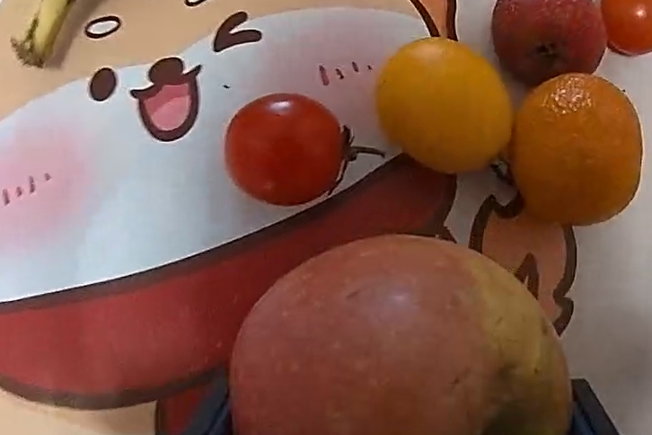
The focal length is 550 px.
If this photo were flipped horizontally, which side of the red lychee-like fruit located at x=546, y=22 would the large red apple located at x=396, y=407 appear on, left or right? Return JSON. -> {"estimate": "right"}
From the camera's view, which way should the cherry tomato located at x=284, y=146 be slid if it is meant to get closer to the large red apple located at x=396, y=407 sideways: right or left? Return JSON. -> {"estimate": "right"}
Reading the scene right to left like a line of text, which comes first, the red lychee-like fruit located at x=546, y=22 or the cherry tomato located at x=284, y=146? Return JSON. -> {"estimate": "the red lychee-like fruit"}
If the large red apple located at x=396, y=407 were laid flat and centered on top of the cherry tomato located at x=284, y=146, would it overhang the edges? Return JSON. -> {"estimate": "yes"}
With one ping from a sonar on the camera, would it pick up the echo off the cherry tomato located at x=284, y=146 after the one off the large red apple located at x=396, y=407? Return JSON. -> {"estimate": "yes"}
